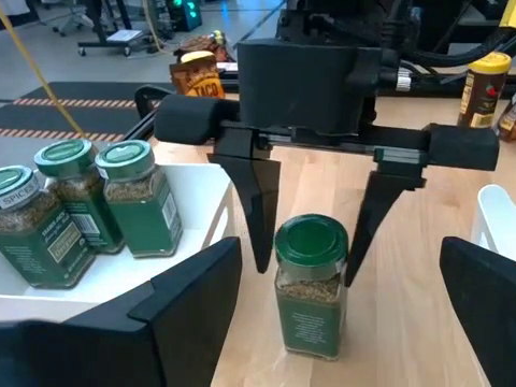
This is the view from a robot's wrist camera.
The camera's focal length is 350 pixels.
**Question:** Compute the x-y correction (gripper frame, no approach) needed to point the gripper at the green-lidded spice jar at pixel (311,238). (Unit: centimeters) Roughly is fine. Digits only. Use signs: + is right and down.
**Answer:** [-1, +4]

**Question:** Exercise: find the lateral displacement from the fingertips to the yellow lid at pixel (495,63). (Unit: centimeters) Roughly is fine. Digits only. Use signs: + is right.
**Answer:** +23

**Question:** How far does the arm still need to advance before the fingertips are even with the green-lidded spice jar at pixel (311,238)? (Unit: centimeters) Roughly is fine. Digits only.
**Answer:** 9

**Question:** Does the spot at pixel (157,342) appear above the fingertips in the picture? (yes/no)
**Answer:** no

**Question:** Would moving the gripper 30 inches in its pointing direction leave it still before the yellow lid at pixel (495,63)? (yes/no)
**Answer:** no

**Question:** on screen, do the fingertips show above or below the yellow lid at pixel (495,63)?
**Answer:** below

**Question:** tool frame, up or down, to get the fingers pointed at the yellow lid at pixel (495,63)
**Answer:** up

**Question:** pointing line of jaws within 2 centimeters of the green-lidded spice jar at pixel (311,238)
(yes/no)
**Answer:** no

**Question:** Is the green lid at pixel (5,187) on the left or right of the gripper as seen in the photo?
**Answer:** left

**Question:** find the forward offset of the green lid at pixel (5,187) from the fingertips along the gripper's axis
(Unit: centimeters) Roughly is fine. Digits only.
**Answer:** 15

